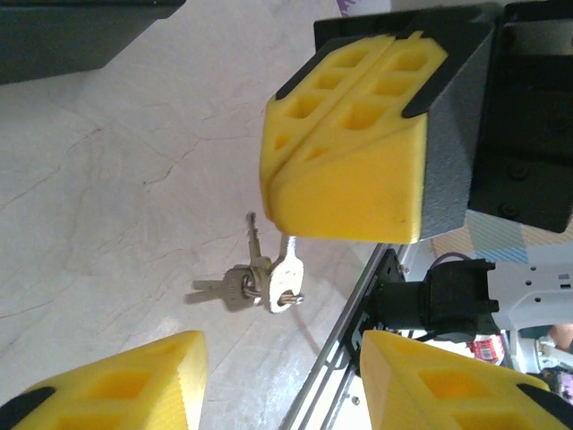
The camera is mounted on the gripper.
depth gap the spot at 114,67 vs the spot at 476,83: 14.6 centimetres.
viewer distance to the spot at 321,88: 10.6 centimetres.
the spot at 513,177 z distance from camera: 11.5 centimetres.
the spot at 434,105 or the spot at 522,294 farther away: The spot at 522,294.
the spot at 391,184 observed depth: 8.1 centimetres.
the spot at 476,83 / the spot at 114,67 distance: 22.9 centimetres.
